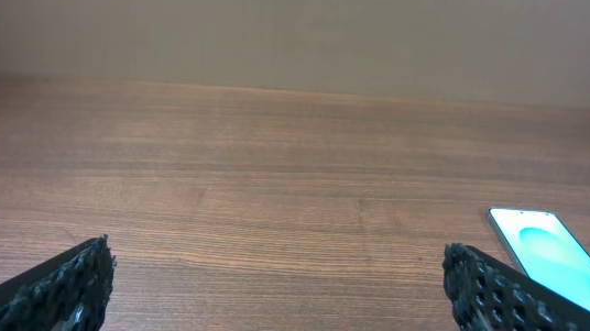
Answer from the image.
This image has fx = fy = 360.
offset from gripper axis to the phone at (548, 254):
right 9 inches, down 7 inches
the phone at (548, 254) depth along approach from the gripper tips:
7 inches
